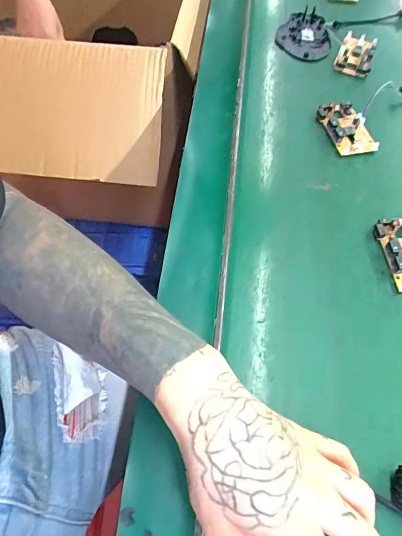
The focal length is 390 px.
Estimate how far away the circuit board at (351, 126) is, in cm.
44.4
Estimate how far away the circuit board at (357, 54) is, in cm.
52.3
